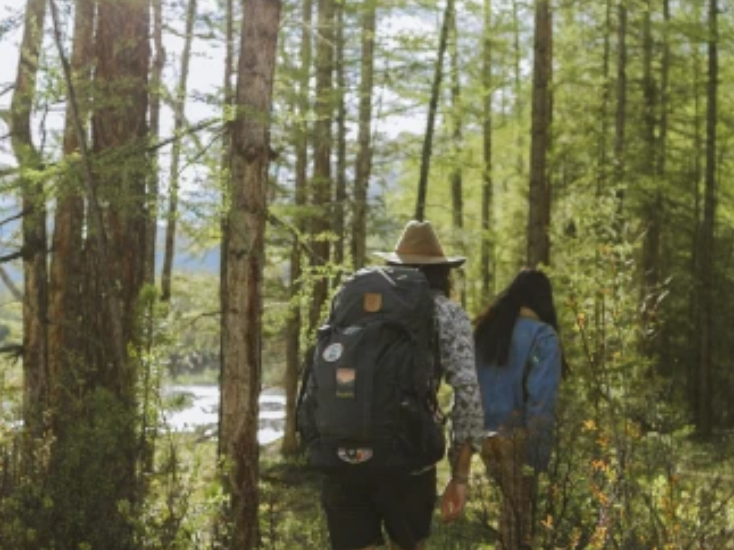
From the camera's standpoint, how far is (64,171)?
5.58 meters

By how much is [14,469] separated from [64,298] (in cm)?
242

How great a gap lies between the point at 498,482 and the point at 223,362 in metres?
1.46

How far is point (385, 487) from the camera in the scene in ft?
12.7

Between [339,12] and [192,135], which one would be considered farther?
[339,12]

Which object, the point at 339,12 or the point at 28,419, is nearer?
the point at 28,419

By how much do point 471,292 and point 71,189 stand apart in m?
20.8

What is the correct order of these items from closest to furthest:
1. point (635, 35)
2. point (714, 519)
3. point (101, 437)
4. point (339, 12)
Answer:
point (714, 519) → point (101, 437) → point (339, 12) → point (635, 35)

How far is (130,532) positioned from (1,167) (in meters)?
2.67

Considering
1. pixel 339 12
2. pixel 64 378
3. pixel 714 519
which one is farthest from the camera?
pixel 339 12

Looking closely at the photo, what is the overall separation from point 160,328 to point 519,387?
1.95 meters

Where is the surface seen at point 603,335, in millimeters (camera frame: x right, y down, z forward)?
(1222, 310, 5138)

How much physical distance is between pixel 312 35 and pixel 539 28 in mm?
3279

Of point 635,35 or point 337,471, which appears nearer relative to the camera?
point 337,471

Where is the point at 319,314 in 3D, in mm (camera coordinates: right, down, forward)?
(-438, 396, 10255)

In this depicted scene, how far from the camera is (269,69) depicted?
16.5 feet

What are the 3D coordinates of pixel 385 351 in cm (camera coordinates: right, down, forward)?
(8, 28, 382)

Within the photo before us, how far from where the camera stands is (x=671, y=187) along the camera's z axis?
21.4m

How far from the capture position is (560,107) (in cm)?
2189

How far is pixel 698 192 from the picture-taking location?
22.1m

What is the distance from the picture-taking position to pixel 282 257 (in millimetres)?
12134

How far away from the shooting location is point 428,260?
4.54m

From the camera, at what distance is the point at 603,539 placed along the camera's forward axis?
12.2 ft
